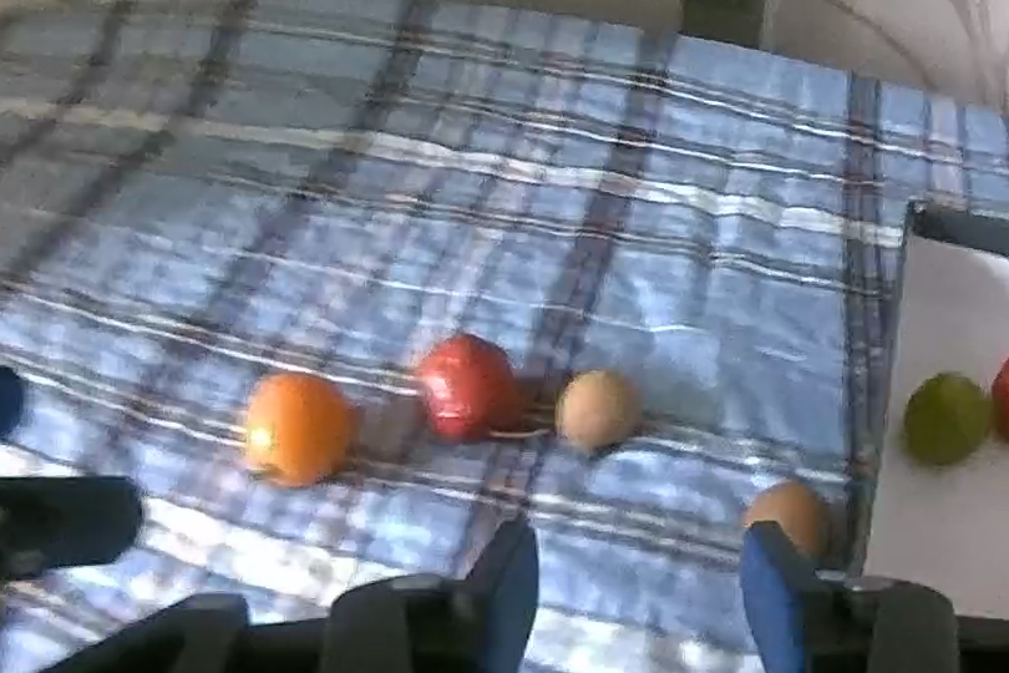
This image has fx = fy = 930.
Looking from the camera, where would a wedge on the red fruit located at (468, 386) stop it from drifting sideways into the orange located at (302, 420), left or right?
Left
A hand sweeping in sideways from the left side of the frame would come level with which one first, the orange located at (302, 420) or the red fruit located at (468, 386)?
The orange
